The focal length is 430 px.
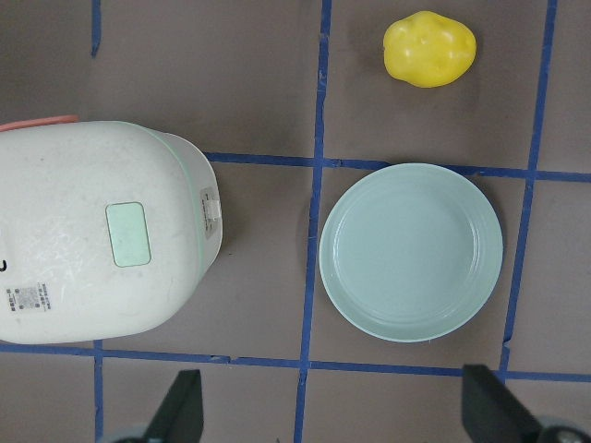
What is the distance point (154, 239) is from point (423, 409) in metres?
0.403

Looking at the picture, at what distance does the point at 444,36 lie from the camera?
0.412m

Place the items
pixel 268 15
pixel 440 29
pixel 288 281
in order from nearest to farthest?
pixel 440 29 → pixel 268 15 → pixel 288 281

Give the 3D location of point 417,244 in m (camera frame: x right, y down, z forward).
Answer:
(0.133, 0.029, 0.485)

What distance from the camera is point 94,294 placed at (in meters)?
0.304

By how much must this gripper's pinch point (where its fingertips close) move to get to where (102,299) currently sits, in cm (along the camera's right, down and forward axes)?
(-15.3, -0.2, 14.6)

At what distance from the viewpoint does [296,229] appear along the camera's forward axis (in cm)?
49.1

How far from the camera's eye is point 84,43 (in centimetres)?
46.0

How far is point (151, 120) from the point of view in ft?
1.549

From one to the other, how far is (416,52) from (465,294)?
27.1 centimetres

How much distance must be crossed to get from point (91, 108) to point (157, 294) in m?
0.271

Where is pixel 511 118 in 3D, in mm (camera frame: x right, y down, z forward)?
(232, -111, 471)

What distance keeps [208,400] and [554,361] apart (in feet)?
1.389

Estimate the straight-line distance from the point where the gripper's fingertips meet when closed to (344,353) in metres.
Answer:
0.370

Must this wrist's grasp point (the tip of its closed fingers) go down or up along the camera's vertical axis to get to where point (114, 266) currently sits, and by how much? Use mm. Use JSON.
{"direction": "up", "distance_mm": 26}

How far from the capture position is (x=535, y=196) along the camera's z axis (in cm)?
48.4

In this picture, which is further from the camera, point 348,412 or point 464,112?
point 348,412

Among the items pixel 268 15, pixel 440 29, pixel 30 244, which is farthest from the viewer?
pixel 268 15

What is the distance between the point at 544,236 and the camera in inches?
19.31

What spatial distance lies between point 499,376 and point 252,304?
0.311m

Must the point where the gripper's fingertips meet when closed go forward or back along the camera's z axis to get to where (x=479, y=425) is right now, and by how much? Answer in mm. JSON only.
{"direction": "back", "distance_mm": 26}

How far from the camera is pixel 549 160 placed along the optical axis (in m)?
0.477

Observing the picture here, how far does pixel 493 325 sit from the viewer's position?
507mm

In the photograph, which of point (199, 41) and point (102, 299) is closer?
point (102, 299)

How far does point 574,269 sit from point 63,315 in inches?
20.72

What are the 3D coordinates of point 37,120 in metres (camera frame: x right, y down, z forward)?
(-0.291, -0.109, 0.470)
